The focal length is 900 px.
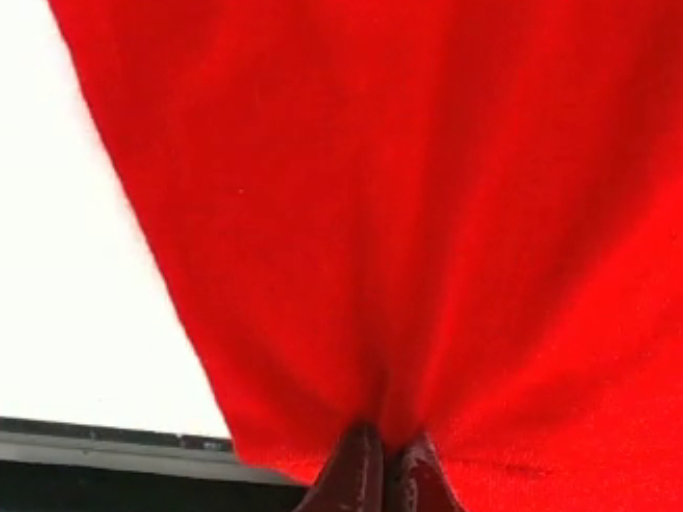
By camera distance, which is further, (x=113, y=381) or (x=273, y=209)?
(x=113, y=381)

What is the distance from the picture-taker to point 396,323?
12.7cm

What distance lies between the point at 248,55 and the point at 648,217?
0.054 m

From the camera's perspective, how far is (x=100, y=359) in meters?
0.140

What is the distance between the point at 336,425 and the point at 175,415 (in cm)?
2.7

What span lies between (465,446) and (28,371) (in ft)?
0.229

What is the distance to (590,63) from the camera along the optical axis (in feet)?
0.349

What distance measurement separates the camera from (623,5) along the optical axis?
0.102 meters

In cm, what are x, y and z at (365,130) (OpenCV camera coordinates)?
(0.3, -1.5, 11.4)

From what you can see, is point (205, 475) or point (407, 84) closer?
point (407, 84)

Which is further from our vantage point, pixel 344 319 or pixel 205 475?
pixel 205 475

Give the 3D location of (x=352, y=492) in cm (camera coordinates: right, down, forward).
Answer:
(0.1, 2.9, 10.9)

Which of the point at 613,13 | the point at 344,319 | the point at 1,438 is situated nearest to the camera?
the point at 613,13

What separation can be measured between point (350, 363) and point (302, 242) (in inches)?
0.82

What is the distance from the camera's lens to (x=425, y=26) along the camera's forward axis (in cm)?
10.6

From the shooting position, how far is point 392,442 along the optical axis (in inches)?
5.36

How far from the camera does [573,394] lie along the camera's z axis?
0.435 feet

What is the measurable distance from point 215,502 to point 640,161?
0.318 feet

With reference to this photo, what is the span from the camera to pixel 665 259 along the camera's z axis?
119 millimetres

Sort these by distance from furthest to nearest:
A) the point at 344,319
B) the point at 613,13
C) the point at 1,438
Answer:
1. the point at 1,438
2. the point at 344,319
3. the point at 613,13

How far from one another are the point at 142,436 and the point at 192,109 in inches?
2.55

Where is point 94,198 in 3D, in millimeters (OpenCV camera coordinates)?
(-33, -7, 122)

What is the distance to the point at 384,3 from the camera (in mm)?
105
